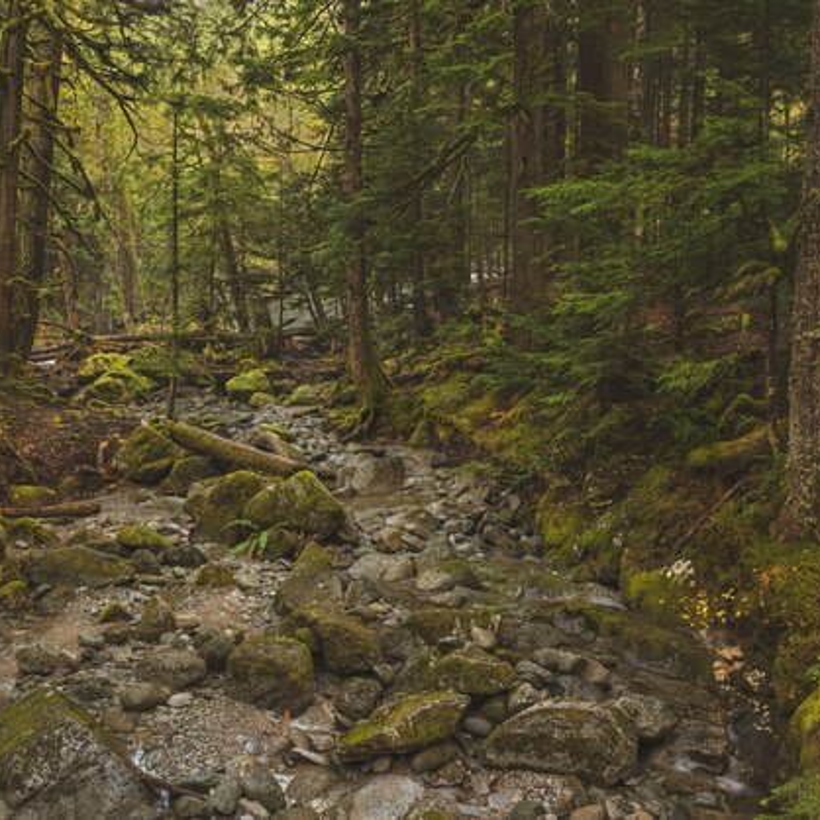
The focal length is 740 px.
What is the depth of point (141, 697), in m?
5.656
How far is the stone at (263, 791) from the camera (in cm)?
461.7
